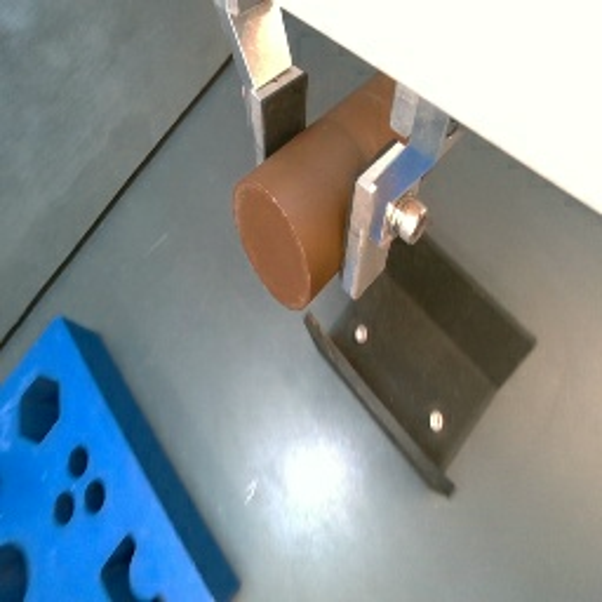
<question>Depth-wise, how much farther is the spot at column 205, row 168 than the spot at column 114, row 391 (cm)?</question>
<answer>7.2</answer>
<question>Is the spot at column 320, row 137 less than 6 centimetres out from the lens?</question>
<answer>No</answer>
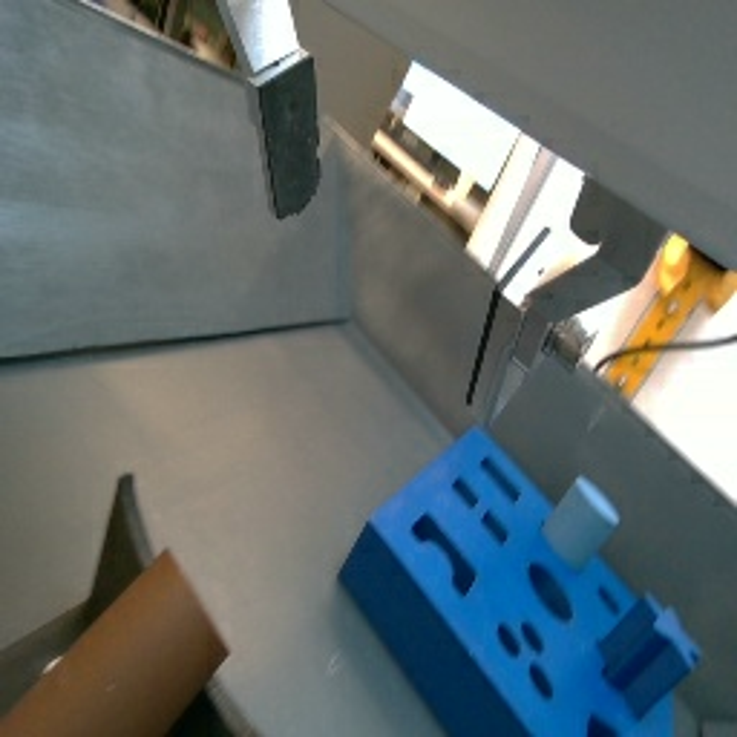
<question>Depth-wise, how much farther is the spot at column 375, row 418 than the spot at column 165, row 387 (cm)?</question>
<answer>13.8</answer>
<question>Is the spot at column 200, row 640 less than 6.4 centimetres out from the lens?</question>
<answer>No</answer>
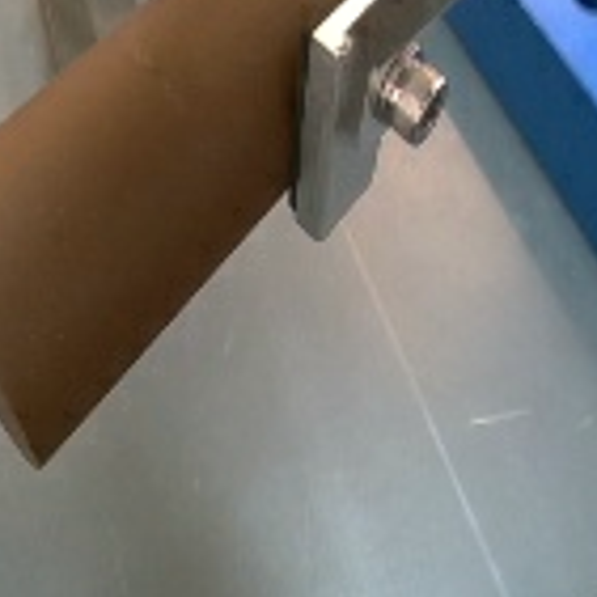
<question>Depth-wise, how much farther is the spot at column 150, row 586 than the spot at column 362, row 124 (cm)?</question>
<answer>14.5</answer>
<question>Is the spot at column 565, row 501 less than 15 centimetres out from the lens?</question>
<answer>No</answer>
